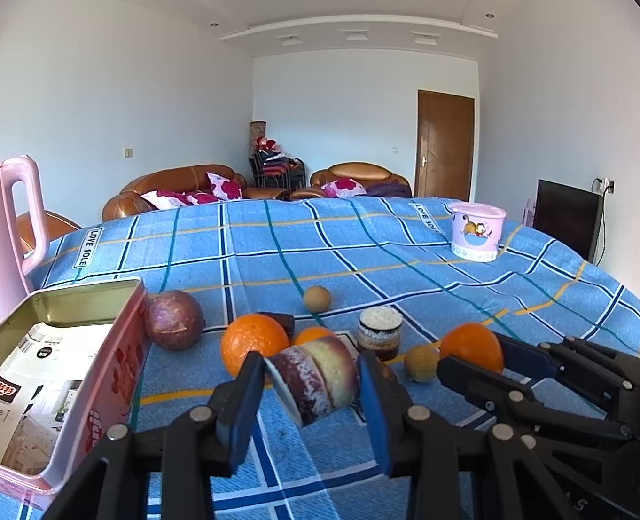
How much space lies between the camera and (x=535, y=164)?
2440 millimetres

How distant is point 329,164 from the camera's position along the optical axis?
167.28 inches

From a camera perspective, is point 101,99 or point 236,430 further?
point 101,99

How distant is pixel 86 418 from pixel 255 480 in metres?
0.090

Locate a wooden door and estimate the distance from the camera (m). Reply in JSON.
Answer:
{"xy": [445, 146], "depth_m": 3.811}

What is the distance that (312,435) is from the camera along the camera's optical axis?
0.135m

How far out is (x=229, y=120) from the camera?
3676 millimetres

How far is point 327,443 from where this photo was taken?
130 millimetres

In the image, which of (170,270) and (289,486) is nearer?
(289,486)

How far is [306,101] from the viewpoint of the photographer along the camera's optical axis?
4.024m

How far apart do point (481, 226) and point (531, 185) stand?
3166 millimetres

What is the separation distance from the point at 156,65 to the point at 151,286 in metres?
3.252

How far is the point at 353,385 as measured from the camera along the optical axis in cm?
10.3

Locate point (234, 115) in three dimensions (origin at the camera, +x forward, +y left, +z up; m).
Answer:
(3.781, 1.248, 2.179)

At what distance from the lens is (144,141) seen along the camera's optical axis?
2.351 m

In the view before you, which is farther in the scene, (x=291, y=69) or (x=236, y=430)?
(x=291, y=69)

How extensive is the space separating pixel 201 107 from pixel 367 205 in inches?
138.32

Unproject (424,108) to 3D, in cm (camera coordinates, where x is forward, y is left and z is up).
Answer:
(369.6, -157.0, 229.7)
